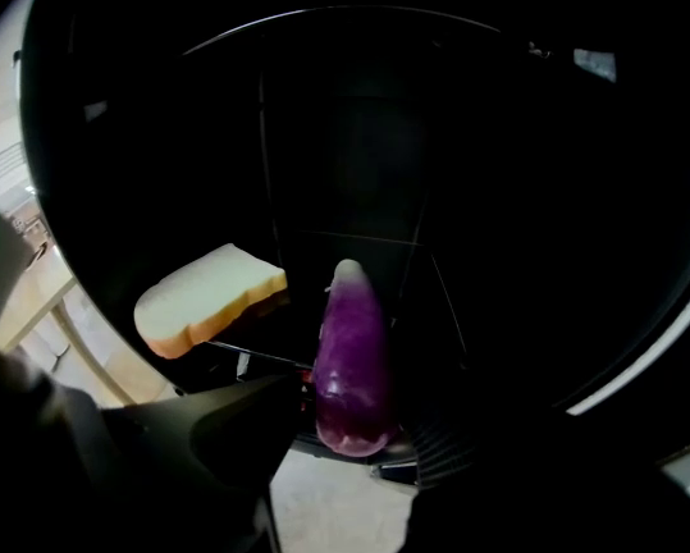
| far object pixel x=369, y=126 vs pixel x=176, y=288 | pixel x=369, y=126 |
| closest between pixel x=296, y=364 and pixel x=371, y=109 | pixel x=296, y=364 |
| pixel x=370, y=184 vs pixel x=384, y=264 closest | pixel x=370, y=184 |
